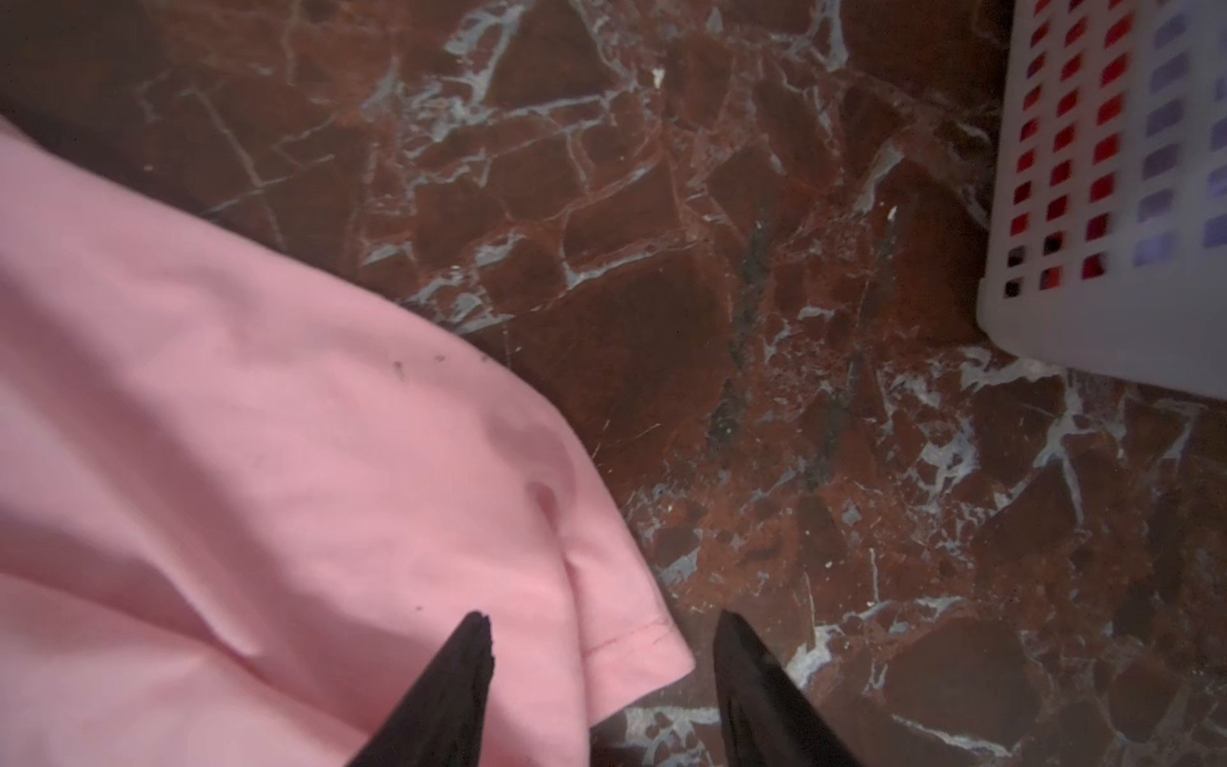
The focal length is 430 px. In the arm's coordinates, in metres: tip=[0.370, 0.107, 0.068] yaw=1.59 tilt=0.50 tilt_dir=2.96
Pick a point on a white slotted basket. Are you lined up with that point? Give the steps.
White slotted basket: at (1105, 273)
Going straight down, the gripper lands at: (575, 546)
Gap right in the image ≈ 0.144 m
Gap up in the image ≈ 0.079 m
Image right, in the arm's axes = (cos(yaw), sin(yaw)) = (cos(1.59), sin(1.59)) = (-0.019, 1.000)
Image up, in the arm's axes = (-sin(yaw), cos(yaw)) = (-1.000, -0.019)
Move = gap right × image right + gap up × image up = 0.144 × (-0.019, 1.000) + 0.079 × (-1.000, -0.019) = (-0.082, 0.142) m
Target = tip + move = (0.370, 0.107) + (-0.082, 0.142) = (0.288, 0.249) m
Length of the move = √((-0.082)² + 0.142²) = 0.164 m
Lined up (within 0.02 m)? 0.164 ≥ 0.02, so no
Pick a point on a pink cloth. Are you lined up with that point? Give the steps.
Pink cloth: at (283, 480)
Going straight down, the gripper lands at: (575, 546)
Gap right in the image ≈ -0.094 m
Gap up in the image ≈ 0.023 m
Image right, in the arm's axes = (cos(yaw), sin(yaw)) = (cos(1.59), sin(1.59)) = (-0.019, 1.000)
Image up, in the arm's axes = (-sin(yaw), cos(yaw)) = (-1.000, -0.019)
Move = gap right × image right + gap up × image up = -0.094 × (-0.019, 1.000) + 0.023 × (-1.000, -0.019) = (-0.021, -0.094) m
Target = tip + move = (0.370, 0.107) + (-0.021, -0.094) = (0.349, 0.013) m
Length of the move = √((-0.021)² + (-0.094)²) = 0.096 m
Lined up (within 0.02 m)? 0.096 ≥ 0.02, so no
